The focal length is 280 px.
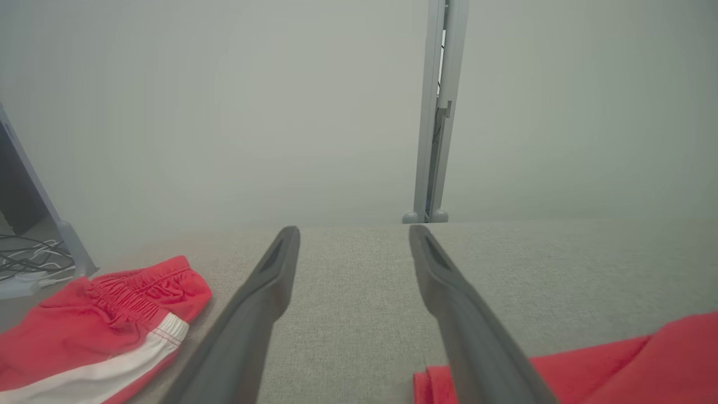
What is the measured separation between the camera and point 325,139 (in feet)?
2.02

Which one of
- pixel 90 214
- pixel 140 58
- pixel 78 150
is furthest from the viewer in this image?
pixel 90 214

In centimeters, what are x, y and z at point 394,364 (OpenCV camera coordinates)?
(2.6, 11.2, 20.5)

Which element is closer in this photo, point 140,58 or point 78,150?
point 140,58

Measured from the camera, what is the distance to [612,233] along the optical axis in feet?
1.22

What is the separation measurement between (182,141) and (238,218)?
22.1 cm

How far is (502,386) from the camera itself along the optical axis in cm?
5.3

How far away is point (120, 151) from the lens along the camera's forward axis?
0.63 m

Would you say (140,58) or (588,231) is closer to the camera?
(588,231)

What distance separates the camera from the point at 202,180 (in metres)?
0.67

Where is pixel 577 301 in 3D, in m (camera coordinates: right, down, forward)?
(0.204, 0.080, 0.251)

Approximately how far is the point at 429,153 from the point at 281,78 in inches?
14.06

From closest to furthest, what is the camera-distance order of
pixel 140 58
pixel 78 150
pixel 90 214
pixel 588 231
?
pixel 588 231
pixel 140 58
pixel 78 150
pixel 90 214

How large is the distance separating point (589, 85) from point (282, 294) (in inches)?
29.73

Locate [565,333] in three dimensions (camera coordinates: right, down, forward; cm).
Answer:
(17.0, 9.8, 22.1)

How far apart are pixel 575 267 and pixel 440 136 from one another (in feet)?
1.32

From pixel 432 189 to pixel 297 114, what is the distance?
14.33 inches

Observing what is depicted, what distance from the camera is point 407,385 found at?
19.1cm

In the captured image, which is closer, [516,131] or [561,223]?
[561,223]

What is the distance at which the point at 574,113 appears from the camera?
0.58 metres

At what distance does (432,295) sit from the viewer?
82 mm

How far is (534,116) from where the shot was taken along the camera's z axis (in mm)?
593

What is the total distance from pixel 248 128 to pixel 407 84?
0.36 meters
